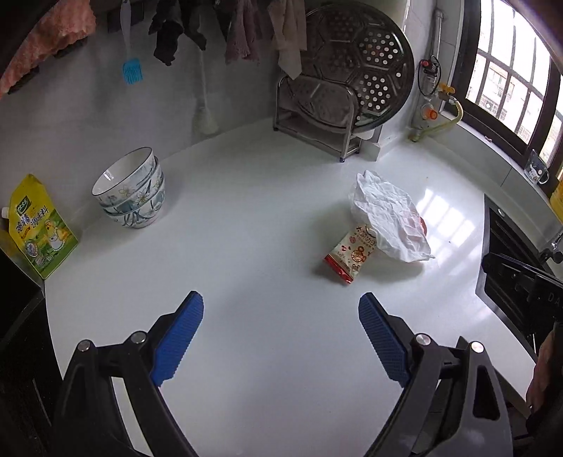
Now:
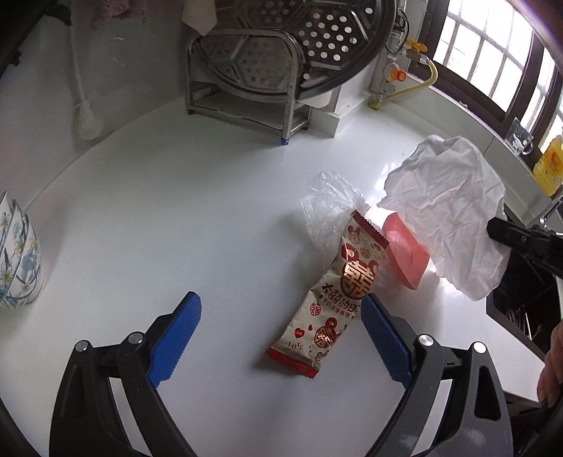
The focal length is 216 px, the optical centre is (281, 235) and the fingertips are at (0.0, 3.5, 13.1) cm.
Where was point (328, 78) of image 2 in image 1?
[372, 120]
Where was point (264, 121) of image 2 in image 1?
[329, 144]
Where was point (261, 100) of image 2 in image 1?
[328, 130]
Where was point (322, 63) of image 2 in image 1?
[369, 110]
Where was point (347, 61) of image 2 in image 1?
[384, 110]
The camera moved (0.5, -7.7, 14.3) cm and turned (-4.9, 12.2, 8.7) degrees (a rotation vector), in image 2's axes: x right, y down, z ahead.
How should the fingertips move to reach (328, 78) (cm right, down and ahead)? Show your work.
Same point in image 1: (372, 120)
Lens distortion: too large to triangulate
Depth ≈ 21.0 cm
Right of the camera ≈ 5.8 cm
Down from the camera ≈ -19.4 cm
Offset = (right, down, depth) - fingertips = (5.8, -19.4, 21.0) - (0.0, 3.5, 13.1) = (5.8, -22.9, 7.9) cm
Between the fingers? no
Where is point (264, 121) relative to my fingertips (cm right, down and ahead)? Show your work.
Same point in image 1: (329, 144)
Lens distortion: too large to triangulate
Depth ≈ 29.2 cm
Right of the camera ≈ -2.6 cm
Down from the camera ≈ -17.1 cm
Offset = (right, down, depth) - fingertips = (-2.6, -17.1, 29.2) - (0.0, 3.5, 13.1) = (-2.6, -20.6, 16.1) cm
Between the fingers? no
